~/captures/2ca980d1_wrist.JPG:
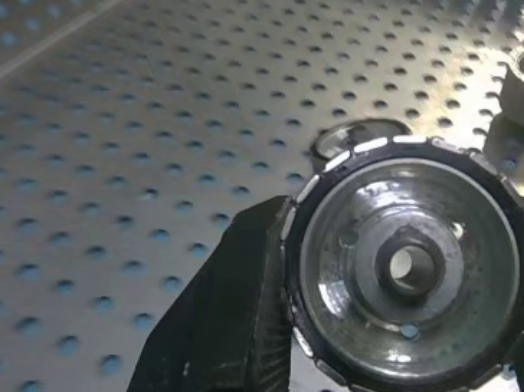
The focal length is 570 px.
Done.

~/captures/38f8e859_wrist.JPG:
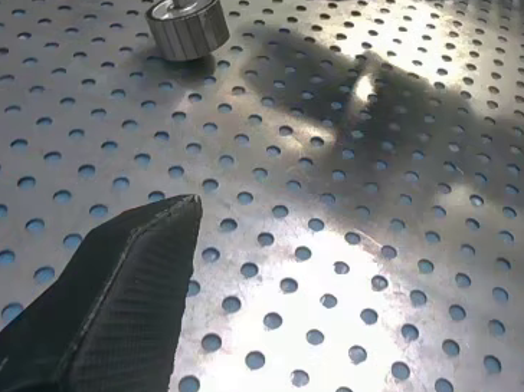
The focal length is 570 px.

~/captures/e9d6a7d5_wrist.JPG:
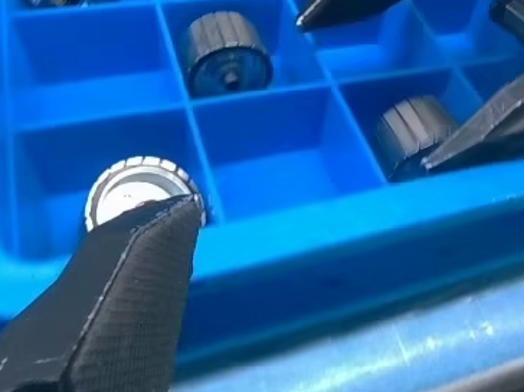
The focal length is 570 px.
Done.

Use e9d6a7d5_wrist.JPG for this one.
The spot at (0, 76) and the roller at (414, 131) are 5.6 in apart.
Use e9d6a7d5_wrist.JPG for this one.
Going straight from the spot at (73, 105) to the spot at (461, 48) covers 7.1 in.
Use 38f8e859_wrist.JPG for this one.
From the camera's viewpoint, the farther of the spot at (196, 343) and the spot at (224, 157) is the spot at (224, 157).
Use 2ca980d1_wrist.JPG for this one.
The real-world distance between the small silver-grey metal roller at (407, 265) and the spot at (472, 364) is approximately 0.7 in.
